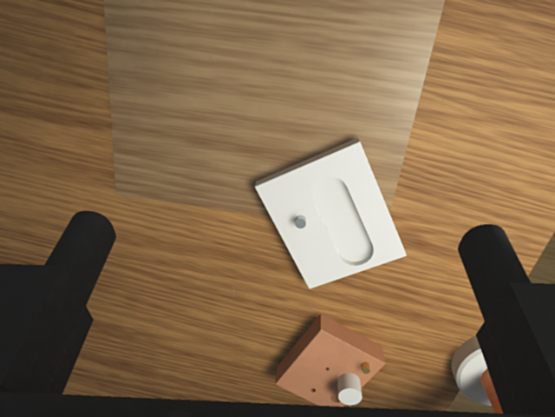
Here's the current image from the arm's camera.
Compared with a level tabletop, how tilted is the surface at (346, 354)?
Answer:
0°.
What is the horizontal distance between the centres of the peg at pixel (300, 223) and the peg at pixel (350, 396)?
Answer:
19.6cm.
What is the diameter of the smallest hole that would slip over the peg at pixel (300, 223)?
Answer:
1.0cm.
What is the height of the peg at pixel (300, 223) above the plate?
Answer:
0.8cm.
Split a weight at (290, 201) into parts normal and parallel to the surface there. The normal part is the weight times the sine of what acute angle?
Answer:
90°.
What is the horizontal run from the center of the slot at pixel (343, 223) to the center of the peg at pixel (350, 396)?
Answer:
18.7cm.
